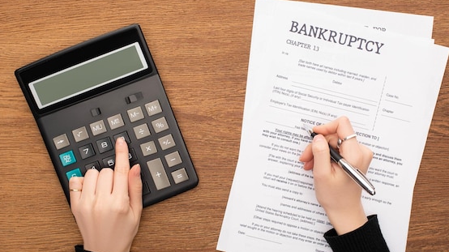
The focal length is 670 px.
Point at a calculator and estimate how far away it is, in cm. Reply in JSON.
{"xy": [109, 112], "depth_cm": 76.5}
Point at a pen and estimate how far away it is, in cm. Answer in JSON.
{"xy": [350, 169], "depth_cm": 73.5}
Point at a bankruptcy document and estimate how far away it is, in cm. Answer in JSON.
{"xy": [322, 92], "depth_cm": 78.4}
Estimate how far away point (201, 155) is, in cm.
78.2
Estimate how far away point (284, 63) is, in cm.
78.6
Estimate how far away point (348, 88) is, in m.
0.783
